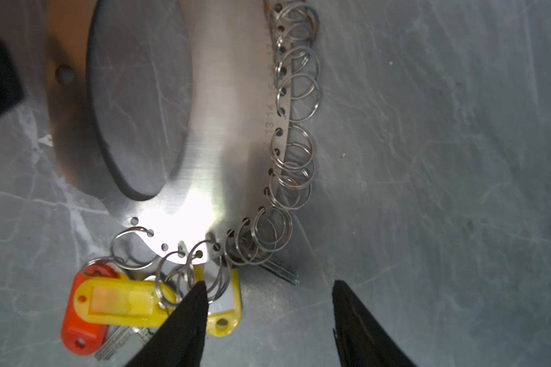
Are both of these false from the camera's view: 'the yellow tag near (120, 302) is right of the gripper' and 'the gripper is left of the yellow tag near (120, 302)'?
Yes
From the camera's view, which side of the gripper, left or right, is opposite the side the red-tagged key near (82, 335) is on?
Right
